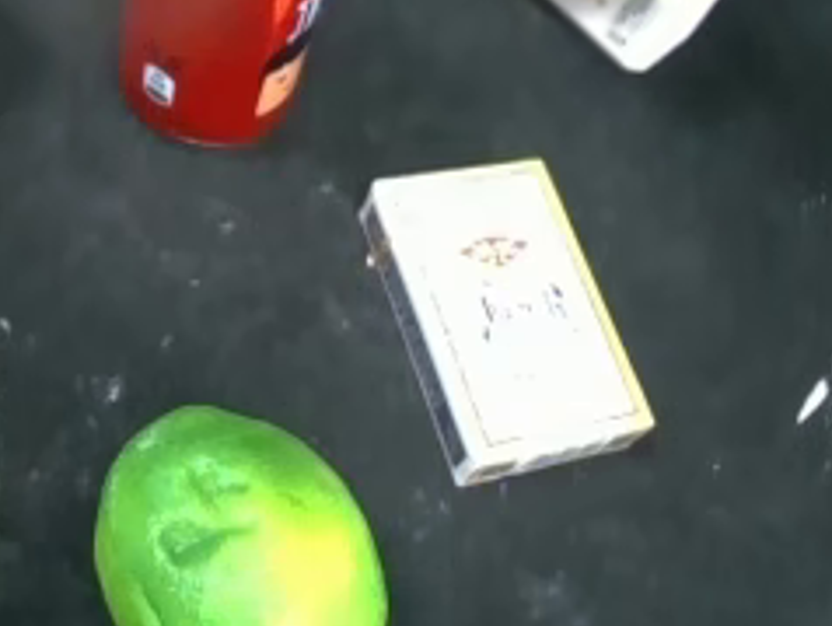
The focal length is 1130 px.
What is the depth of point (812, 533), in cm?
36.0
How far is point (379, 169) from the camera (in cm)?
37.5
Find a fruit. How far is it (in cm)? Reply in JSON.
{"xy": [239, 568], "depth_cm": 24.6}
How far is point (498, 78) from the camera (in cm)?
40.5
